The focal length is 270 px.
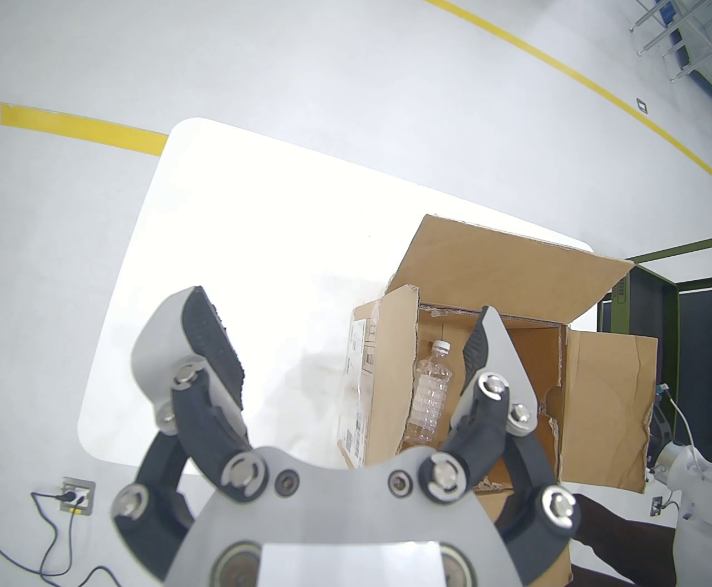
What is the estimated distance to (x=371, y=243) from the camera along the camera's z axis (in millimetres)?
517

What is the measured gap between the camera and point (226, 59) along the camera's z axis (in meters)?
1.15

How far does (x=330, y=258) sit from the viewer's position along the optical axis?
494 millimetres

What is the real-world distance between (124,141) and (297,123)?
710 millimetres

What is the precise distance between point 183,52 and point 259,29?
0.39 metres

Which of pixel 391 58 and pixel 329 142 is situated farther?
pixel 391 58

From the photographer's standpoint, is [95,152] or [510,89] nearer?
[95,152]

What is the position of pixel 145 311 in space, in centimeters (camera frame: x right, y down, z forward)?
(-32.1, 2.2, 41.1)

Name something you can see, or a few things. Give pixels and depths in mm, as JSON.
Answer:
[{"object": "bottle", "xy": [430, 390], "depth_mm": 418}, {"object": "box", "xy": [501, 260], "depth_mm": 290}]

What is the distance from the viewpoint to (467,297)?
33.7cm

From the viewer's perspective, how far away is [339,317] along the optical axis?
482 mm

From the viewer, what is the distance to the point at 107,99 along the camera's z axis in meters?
1.00

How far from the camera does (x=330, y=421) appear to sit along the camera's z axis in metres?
0.45

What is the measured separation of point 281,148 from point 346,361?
1.370 feet

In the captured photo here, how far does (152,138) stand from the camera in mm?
1028

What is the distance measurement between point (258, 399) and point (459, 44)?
2.17 meters

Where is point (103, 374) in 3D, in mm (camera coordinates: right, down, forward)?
(-373, 120, 386)

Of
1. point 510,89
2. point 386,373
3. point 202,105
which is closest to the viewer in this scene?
point 386,373
